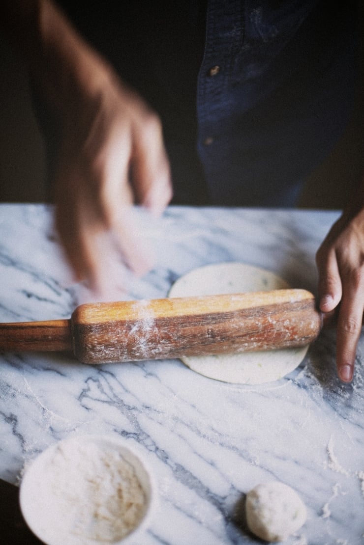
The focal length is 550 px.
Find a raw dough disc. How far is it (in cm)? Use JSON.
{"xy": [245, 360], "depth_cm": 49.0}
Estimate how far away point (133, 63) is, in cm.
59.0
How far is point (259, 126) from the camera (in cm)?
63.5
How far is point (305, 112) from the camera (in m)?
0.629
